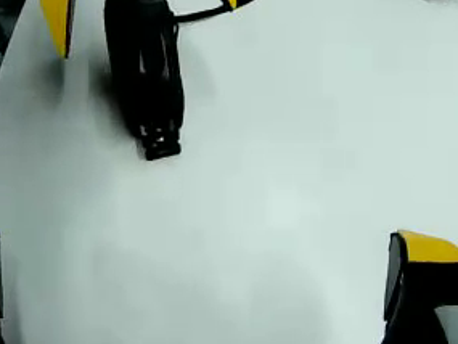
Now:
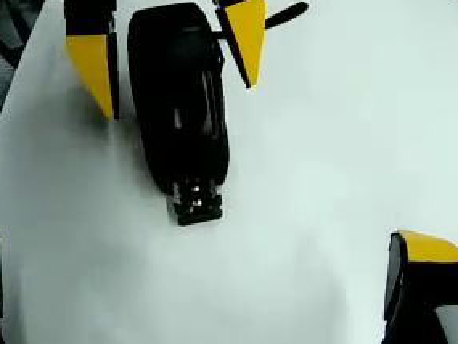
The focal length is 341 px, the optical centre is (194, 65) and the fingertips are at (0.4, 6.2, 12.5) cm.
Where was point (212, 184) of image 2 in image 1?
[171, 124]
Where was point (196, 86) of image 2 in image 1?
[157, 42]
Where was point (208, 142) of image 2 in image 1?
[167, 87]
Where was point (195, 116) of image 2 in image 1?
[156, 64]
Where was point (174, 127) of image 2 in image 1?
[139, 72]
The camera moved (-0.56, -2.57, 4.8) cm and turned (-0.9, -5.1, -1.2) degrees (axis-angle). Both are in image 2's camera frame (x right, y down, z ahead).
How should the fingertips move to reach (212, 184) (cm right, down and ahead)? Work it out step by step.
In image 1: (171, 124)
Lens distortion: small
Without the rotation = (171, 124) rotated by (0.9, 5.1, 1.2) degrees = (200, 118)
Disparity in y = 118 - 184 = -66 px
Pixels from centre = 118 - 65 = 53 px
Depth = (focal length * move down - pixels from centre * move ahead) / disparity = (341 * (-2.57) - 53 * 4.8) / (-66) = (-876.37 - 254.4) / (-66) = -1130.77 / (-66) = 17.1 cm
Right of the camera: about 0.9 cm
Down from the camera: about 6.2 cm
Offset = (right, down, depth) - fingertips = (0.9, 6.2, 17.1) - (0.4, 6.2, 12.5) = (0.5, 0.0, 4.6) cm
Is that point where the fingertips would close? no
